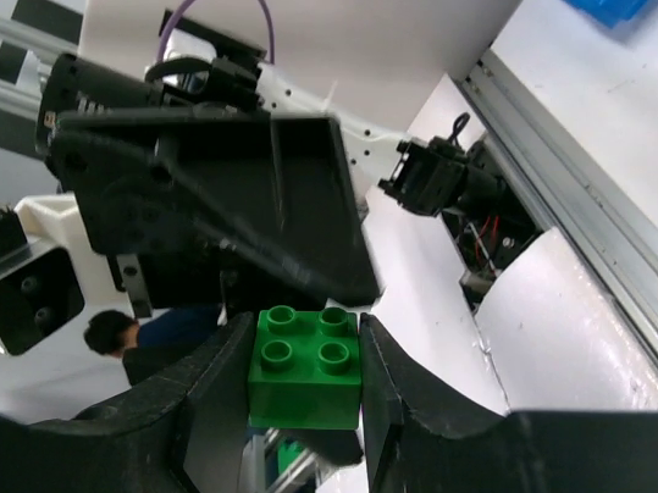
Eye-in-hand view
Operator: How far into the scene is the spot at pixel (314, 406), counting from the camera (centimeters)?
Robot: 12.8
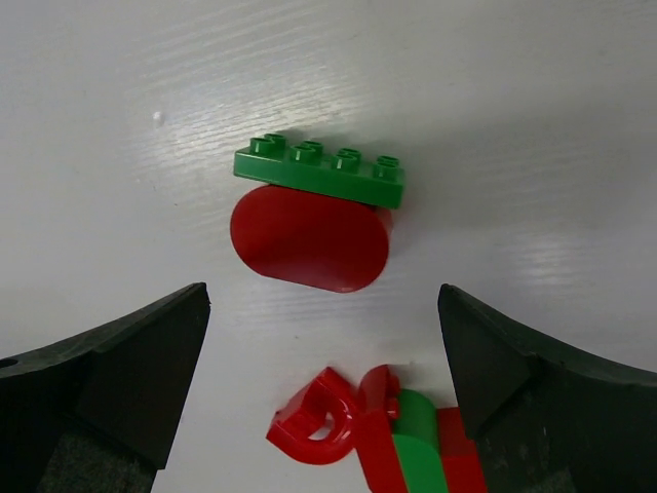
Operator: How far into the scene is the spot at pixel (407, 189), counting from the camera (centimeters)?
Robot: 17.3
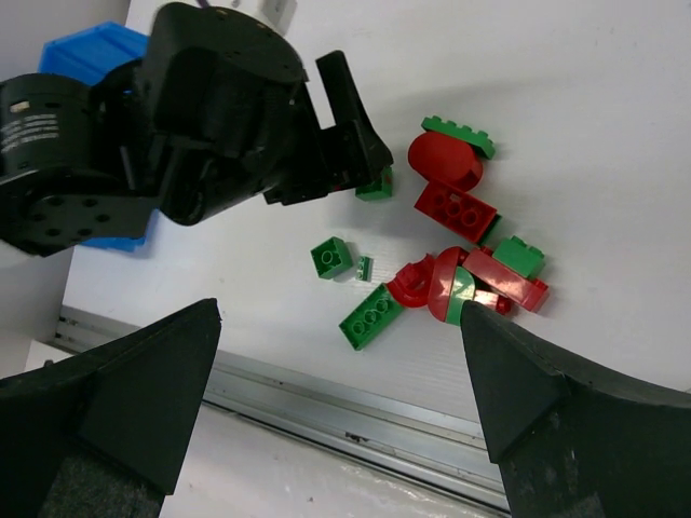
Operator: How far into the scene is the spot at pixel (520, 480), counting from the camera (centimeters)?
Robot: 9.6
